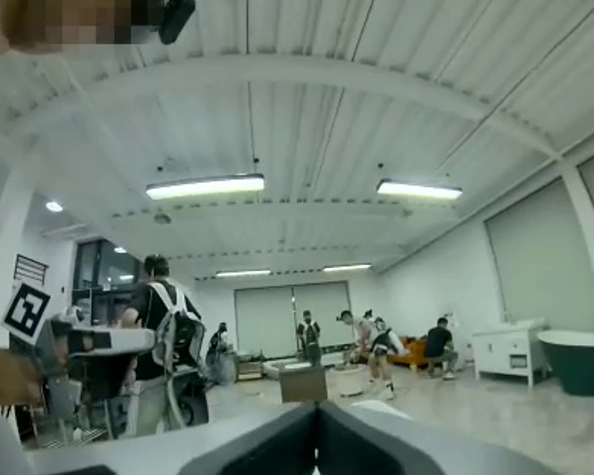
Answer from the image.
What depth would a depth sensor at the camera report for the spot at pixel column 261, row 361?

The spot at pixel column 261, row 361 sits about 5.66 meters away.

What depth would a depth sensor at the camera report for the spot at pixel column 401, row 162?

The spot at pixel column 401, row 162 sits about 2.57 meters away.

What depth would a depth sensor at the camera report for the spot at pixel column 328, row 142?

The spot at pixel column 328, row 142 sits about 2.30 meters away.

